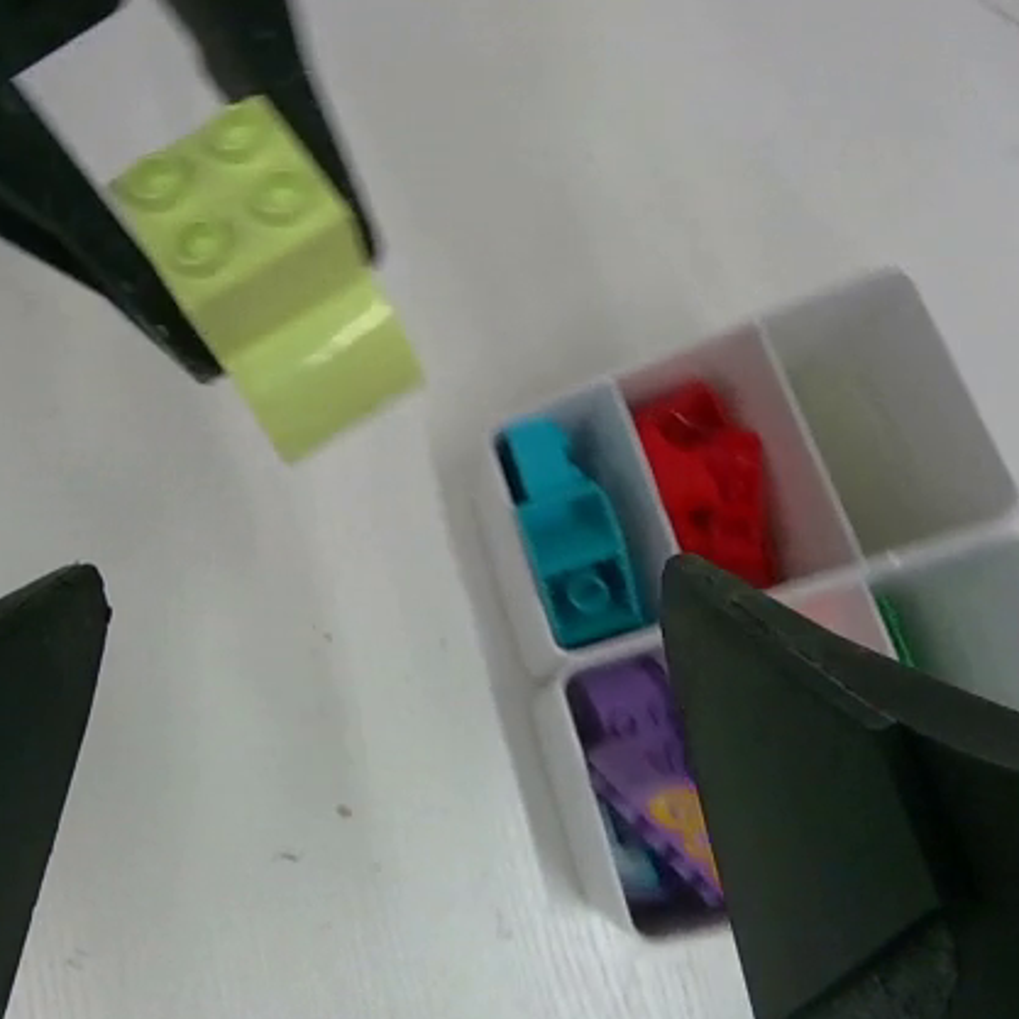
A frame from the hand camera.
Teleop here, how wide is the yellow-green lego at 250,238 so I can set the jaws (cm)? 3.1
How far back from the lens is the yellow-green lego at 250,238 (cm)? 16.0
what length is the yellow-green lego at 250,238
[cm] 5.8
